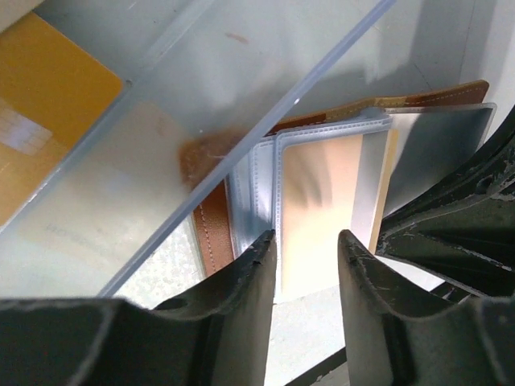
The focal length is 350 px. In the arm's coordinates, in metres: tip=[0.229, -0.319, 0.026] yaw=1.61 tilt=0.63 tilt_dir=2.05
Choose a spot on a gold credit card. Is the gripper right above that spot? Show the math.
Gold credit card: pixel (42, 88)
Spot straight below the gripper: (297, 229)
Gap right in the image ≈ -0.068 m
Gap up in the image ≈ 0.074 m
Image right, in the arm's axes = (cos(yaw), sin(yaw)) = (cos(1.61), sin(1.61)) = (-0.039, 0.999)
Image up, in the arm's axes = (-sin(yaw), cos(yaw)) = (-0.999, -0.039)
Move = gap right × image right + gap up × image up = -0.068 × (-0.039, 0.999) + 0.074 × (-0.999, -0.039) = (-0.071, -0.071) m
New position = tip + move = (0.229, -0.319) + (-0.071, -0.071) = (0.158, -0.390) m
Length of the move = √((-0.071)² + (-0.071)²) = 0.100 m
Lined up (within 0.02 m)? 0.100 ≥ 0.02, so no
